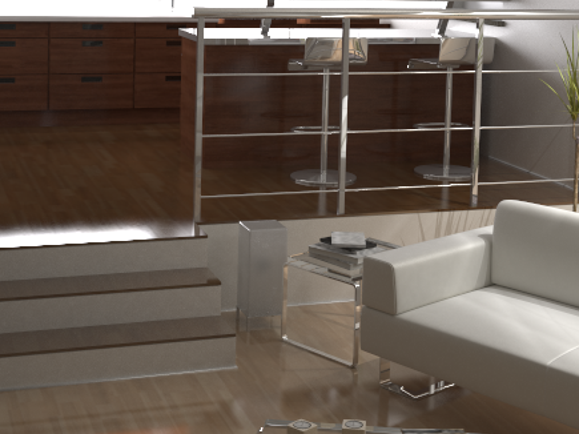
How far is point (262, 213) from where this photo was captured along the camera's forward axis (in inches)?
235

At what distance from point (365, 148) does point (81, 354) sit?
2.93 m

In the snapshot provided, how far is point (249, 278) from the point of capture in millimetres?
5568

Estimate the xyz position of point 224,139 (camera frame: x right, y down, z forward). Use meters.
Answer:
(-0.39, -0.47, 7.04)

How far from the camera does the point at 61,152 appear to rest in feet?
24.4

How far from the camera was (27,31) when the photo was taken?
26.8ft

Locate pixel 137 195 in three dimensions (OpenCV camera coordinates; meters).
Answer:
(-0.81, -0.12, 6.31)

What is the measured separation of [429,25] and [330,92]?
5.02ft

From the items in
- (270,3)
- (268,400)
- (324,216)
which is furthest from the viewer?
(270,3)

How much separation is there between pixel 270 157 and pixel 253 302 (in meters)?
1.74

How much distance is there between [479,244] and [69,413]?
181cm

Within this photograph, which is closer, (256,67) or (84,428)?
(84,428)

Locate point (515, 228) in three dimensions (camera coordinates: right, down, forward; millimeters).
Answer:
(957, 42, 4995)

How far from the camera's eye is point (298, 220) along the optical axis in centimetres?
593

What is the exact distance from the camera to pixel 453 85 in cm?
745

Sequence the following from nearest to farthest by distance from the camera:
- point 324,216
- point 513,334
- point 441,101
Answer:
point 513,334 < point 324,216 < point 441,101

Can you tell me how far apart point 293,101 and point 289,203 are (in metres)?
1.10

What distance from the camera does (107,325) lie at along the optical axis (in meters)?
5.19

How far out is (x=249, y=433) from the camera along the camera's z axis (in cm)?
453

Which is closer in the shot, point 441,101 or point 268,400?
point 268,400

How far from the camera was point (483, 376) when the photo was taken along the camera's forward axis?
4.40 metres

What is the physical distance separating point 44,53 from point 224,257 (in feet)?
10.2
